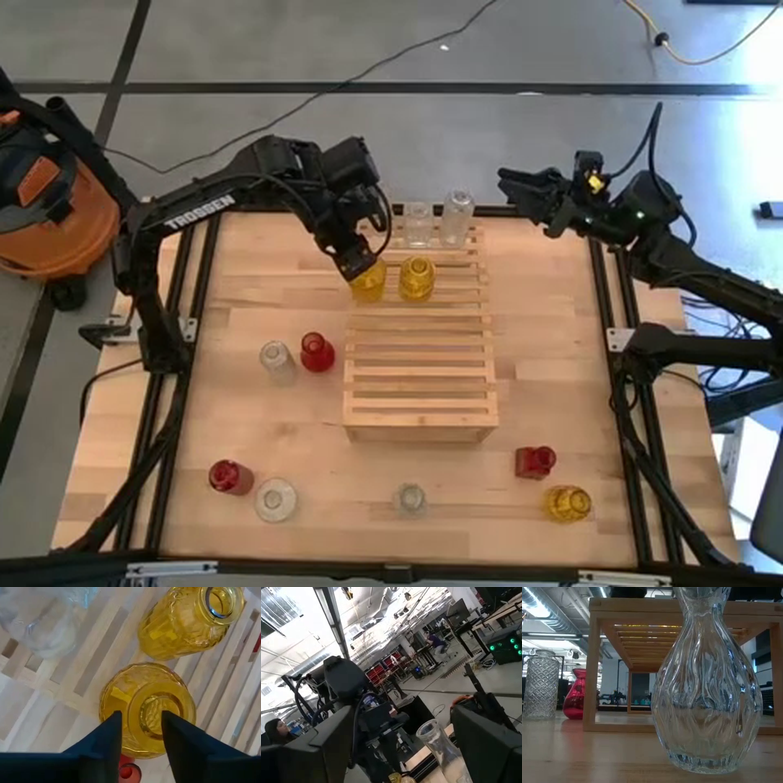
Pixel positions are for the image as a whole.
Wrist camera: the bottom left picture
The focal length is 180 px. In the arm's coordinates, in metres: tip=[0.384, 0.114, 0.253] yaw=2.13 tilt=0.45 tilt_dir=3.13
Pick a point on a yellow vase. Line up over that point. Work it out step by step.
Yellow vase: pixel (146, 708)
Where the gripper would land: (141, 717)
Error right in the picture ~ 0.002 m
Error up in the picture ~ 0.006 m
Picture right, in the arm's axes = (cos(yaw), sin(yaw)) = (cos(2.13), sin(2.13)) = (-0.531, 0.848)
Picture up, in the arm's axes = (-sin(yaw), cos(yaw)) = (-0.848, -0.531)
Move = error right * picture right + error up * picture up = 0.002 * (-0.531, 0.848) + 0.006 * (-0.848, -0.531) = (-0.006, -0.001) m
New position = tip + move = (0.384, 0.114) + (-0.006, -0.001) = (0.378, 0.113) m
Distance to move = sqrt((-0.006)**2 + (-0.001)**2) = 0.006 m
Lined up before the move (within 0.02 m)? 0.006 < 0.02, so yes
